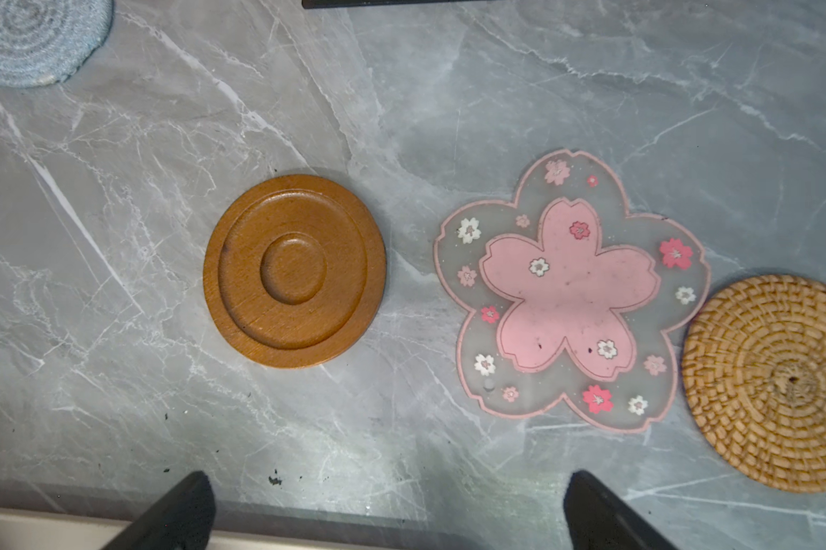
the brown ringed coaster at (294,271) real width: 10.8 centimetres.
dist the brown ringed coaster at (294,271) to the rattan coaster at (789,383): 28.0 centimetres.
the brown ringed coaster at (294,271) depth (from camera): 21.9 centimetres.
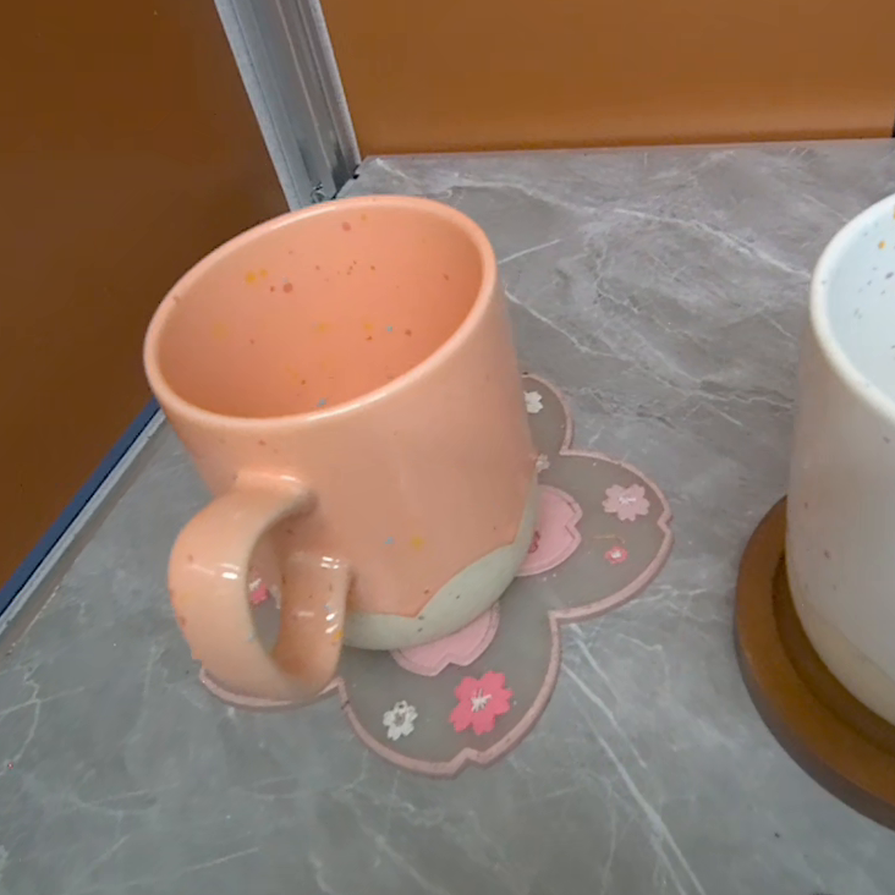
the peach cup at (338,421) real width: 7.9 centimetres.
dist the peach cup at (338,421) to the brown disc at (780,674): 12.6 centimetres.
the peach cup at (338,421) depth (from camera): 17.6 centimetres.
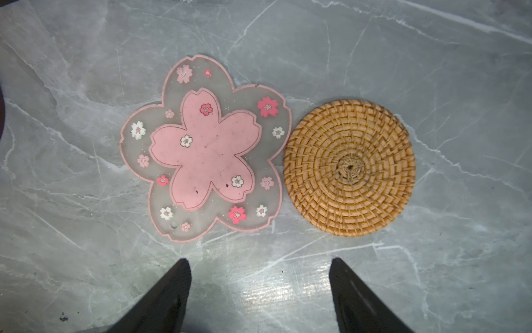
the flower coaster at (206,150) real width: 13.9 centimetres.
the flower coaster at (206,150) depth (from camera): 16.7 centimetres.
